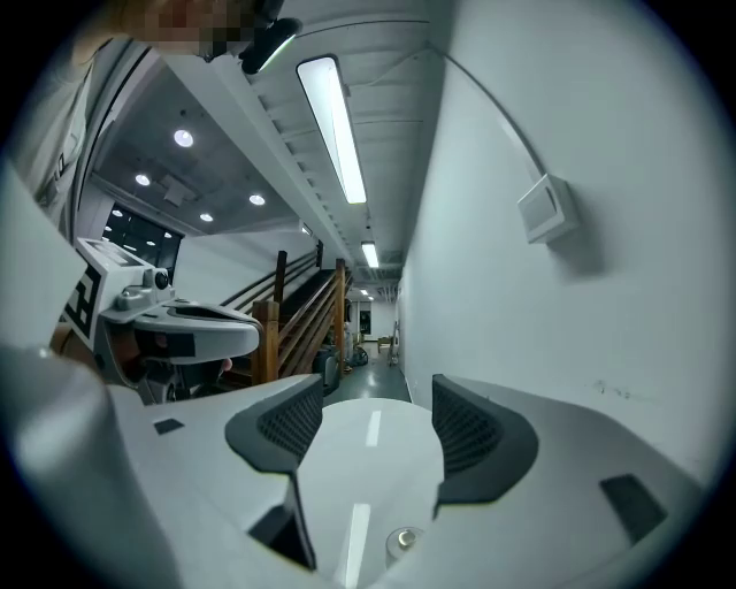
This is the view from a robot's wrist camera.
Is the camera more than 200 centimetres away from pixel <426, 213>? no
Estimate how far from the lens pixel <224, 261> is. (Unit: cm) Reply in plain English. Pixel <224, 261> has a depth from the camera of 222.7 centimetres.
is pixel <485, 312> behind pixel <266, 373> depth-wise no
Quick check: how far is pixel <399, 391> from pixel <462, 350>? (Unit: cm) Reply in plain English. Pixel <399, 391> and pixel <462, 350> sit about 241.2 centimetres from each other.
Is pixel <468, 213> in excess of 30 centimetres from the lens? yes
